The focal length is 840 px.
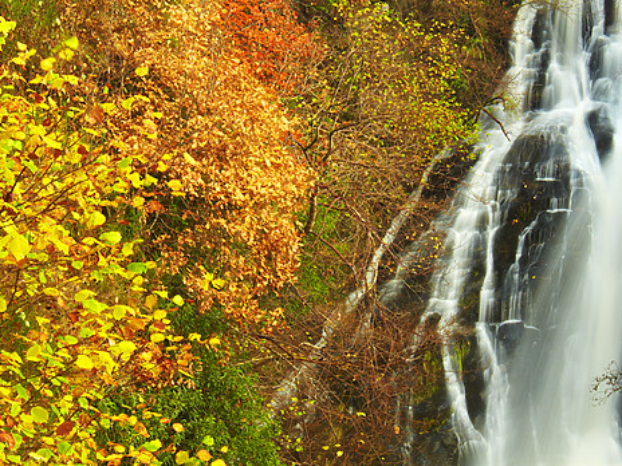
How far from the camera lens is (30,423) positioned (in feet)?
13.1

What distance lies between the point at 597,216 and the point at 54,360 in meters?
12.4

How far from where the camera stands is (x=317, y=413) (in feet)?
38.0

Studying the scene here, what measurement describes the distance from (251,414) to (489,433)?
15.9 feet

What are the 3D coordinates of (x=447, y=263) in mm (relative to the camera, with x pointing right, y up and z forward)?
(2324, -534, 14620)

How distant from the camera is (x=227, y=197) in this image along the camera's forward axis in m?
9.37

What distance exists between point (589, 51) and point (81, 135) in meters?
13.1

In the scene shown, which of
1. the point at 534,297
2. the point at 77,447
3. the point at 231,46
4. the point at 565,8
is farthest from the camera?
the point at 565,8

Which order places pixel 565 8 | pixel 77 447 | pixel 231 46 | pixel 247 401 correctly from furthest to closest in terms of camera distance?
pixel 565 8
pixel 231 46
pixel 247 401
pixel 77 447

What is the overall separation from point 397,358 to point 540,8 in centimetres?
981

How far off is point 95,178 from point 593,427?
1061 centimetres

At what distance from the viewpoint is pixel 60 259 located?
5.31 meters

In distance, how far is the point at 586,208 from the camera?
15.2m

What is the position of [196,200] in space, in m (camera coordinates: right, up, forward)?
(-1.36, 0.38, 9.82)

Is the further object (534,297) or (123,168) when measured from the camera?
(534,297)

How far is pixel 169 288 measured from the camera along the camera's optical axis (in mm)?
9813

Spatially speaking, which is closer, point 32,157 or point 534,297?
point 32,157

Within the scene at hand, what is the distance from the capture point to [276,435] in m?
10.5

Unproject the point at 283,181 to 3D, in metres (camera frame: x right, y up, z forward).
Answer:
(-0.33, 0.59, 9.70)

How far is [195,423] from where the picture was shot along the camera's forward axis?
30.0ft

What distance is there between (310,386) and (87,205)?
22.9 ft

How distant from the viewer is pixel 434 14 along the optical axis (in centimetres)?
1794
